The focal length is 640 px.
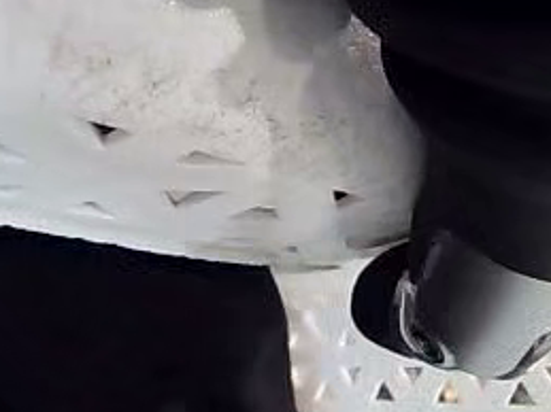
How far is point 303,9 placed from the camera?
67mm

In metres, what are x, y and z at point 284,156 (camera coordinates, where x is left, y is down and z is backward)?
(-0.001, -0.006, -0.079)

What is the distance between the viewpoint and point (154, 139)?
69 millimetres

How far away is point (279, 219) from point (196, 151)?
0.081 ft

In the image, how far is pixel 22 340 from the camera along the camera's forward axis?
112 millimetres

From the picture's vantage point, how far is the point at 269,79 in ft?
0.226

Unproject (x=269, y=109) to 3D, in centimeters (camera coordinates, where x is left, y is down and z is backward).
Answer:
(0.1, -1.1, -7.2)

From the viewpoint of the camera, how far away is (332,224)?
0.099 meters

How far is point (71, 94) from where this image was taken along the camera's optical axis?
0.197 ft

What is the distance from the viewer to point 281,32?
0.217 feet

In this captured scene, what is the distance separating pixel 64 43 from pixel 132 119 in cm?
1.3

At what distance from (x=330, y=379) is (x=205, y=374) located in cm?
5.9

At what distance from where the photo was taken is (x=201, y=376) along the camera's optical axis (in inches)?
4.80

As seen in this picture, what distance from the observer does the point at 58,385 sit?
0.363 feet

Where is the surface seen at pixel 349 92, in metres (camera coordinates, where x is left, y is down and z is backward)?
(-0.009, -0.013, -0.076)
